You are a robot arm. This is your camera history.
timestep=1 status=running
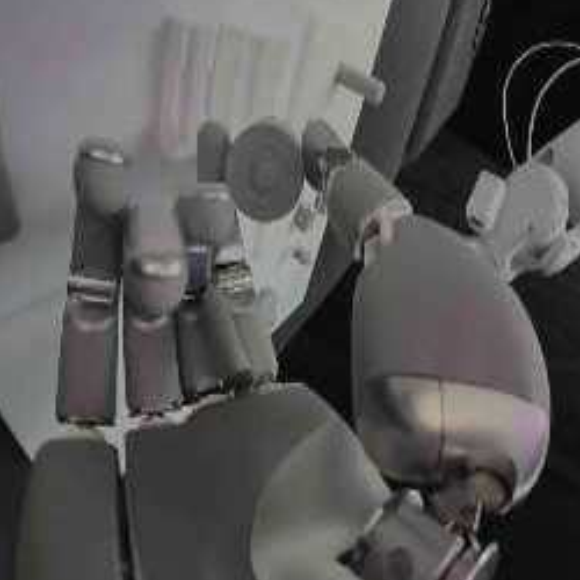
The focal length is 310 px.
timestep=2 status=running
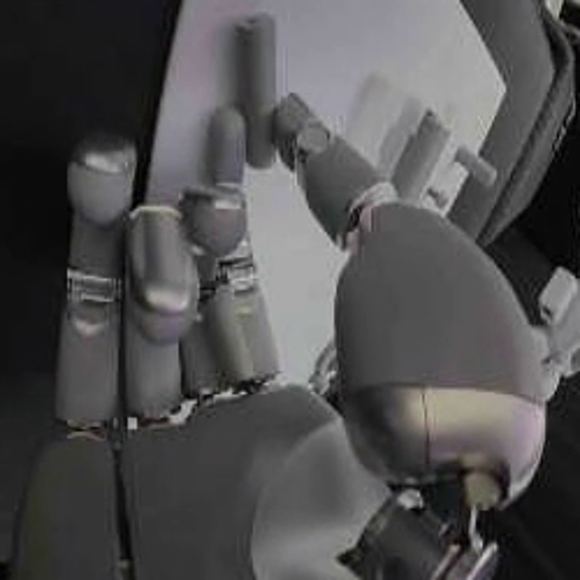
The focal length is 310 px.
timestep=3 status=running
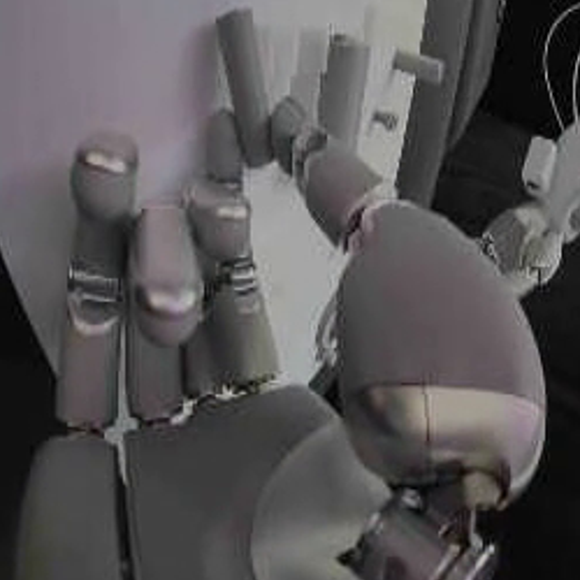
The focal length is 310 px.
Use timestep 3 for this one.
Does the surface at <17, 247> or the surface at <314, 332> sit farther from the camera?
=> the surface at <314, 332>
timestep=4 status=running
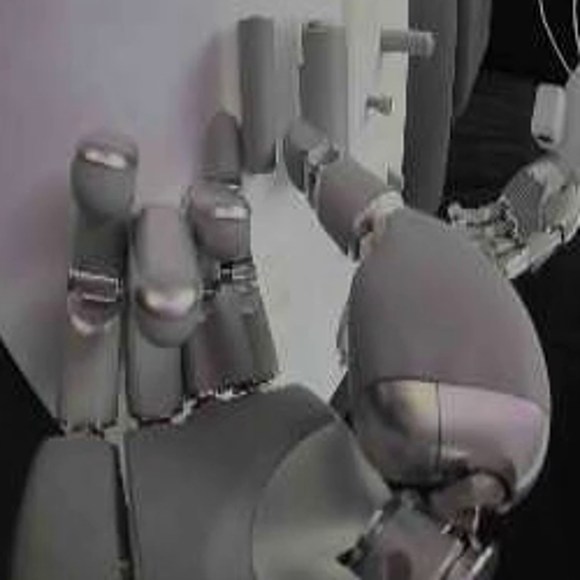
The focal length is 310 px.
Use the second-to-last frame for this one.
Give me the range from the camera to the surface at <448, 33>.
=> 38.7 cm
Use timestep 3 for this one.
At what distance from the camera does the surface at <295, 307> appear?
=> 27.5 cm
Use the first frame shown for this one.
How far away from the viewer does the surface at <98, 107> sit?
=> 10.6 cm
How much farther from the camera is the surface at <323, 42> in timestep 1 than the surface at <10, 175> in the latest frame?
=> 13.3 cm
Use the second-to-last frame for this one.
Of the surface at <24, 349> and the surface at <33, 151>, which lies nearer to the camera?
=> the surface at <33, 151>
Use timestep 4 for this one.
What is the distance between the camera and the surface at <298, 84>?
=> 15.4 cm
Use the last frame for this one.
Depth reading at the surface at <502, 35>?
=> 172.6 cm
